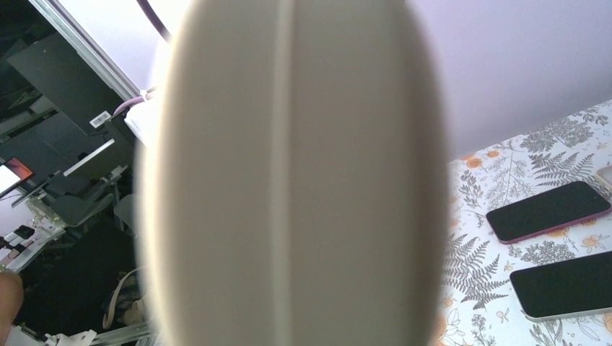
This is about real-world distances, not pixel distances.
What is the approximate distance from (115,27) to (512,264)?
85.8 cm

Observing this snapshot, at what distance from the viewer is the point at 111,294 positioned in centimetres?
125.7

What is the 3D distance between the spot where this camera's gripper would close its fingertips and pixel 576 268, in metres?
0.46

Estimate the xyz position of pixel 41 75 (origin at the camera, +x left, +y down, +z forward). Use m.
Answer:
(0.652, -0.247, 0.753)

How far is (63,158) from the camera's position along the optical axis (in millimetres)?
3361

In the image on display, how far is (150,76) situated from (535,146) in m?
0.82

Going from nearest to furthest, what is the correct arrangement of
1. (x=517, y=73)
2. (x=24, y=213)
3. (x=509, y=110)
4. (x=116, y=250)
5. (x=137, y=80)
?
(x=517, y=73)
(x=509, y=110)
(x=137, y=80)
(x=116, y=250)
(x=24, y=213)

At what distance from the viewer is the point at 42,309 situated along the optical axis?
1095 mm

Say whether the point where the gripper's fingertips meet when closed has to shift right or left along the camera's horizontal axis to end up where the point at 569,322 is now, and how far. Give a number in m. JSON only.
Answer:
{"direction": "right", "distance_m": 0.310}

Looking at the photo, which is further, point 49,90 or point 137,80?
point 49,90

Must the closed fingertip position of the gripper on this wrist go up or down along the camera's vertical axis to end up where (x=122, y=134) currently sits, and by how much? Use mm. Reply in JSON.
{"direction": "up", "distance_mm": 86}

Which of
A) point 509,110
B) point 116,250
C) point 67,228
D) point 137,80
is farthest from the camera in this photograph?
point 67,228

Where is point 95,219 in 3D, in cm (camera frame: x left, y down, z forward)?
(194.7, 40.3, 282.4)

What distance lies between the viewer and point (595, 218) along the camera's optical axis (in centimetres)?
43.4

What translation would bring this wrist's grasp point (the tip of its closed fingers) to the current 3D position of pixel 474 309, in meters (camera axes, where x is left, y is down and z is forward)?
(-0.233, 0.154, 0.335)

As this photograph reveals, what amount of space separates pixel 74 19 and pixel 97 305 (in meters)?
1.06

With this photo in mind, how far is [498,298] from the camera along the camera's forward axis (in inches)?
16.71

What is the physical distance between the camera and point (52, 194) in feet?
9.95

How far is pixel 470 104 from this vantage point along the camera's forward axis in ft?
2.17

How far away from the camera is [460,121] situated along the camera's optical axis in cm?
68.5

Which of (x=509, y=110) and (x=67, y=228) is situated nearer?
(x=509, y=110)

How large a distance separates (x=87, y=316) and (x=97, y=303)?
58 millimetres

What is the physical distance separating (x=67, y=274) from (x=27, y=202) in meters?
2.16

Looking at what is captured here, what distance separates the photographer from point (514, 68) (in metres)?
0.61

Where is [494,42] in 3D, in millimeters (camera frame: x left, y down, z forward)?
(-358, -255, 589)

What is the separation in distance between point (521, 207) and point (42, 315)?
4.852 ft

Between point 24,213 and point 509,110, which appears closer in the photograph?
point 509,110
